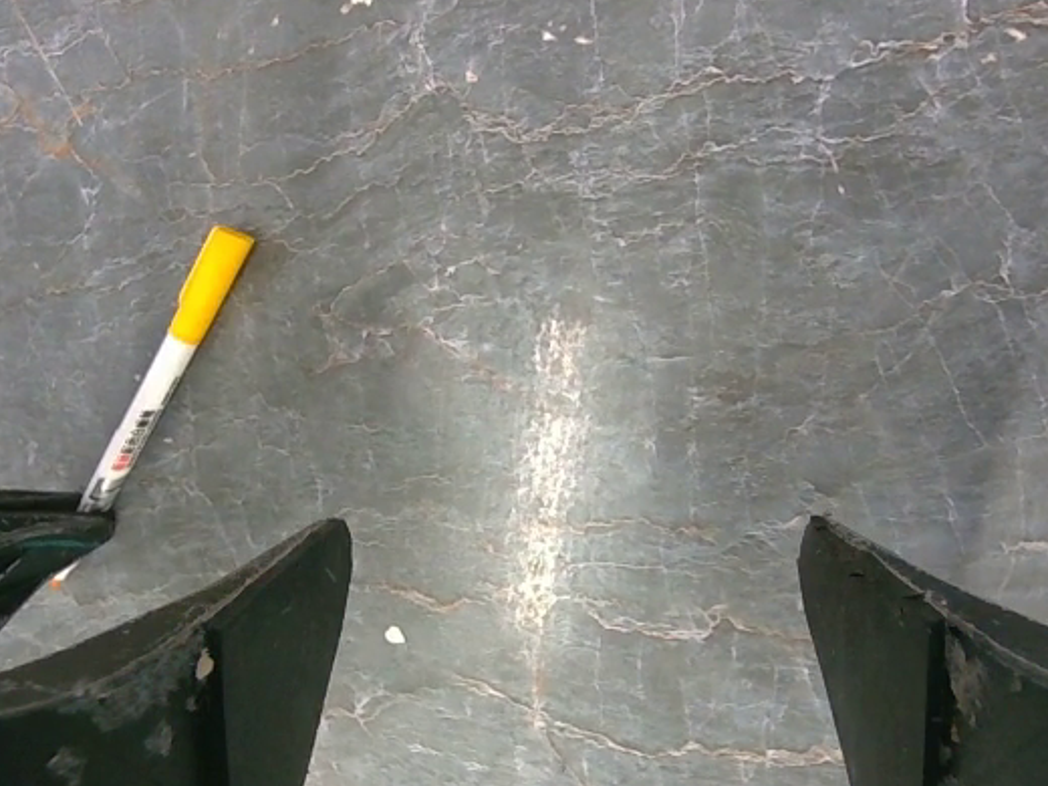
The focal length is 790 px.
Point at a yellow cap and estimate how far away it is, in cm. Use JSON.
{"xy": [214, 271], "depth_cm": 26.2}
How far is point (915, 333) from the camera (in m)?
0.201
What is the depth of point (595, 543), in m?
0.238
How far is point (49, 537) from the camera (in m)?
0.270
